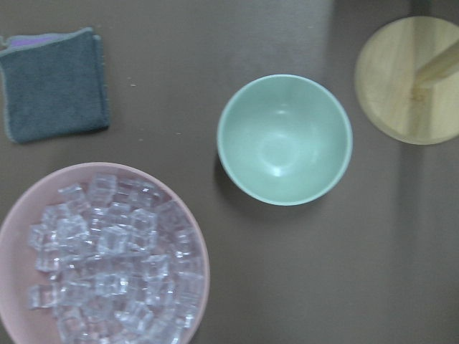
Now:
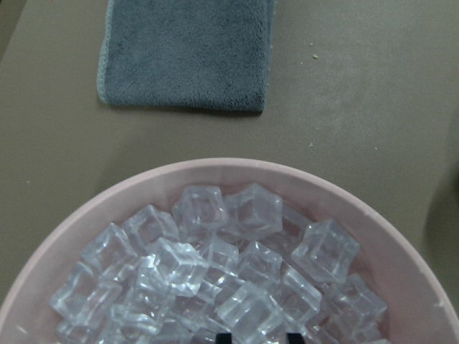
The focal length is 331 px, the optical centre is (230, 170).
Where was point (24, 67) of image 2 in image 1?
out of view
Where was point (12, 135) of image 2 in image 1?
out of view
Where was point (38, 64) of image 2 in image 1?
out of view
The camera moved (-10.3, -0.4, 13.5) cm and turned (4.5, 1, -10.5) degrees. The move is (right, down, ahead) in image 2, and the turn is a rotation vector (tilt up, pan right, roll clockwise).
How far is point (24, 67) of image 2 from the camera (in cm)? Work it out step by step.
Match in image 1: out of view, so can't triangulate
Depth ≈ 26.0 cm
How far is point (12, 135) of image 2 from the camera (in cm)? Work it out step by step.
Match in image 1: out of view, so can't triangulate
Depth ≈ 25.2 cm
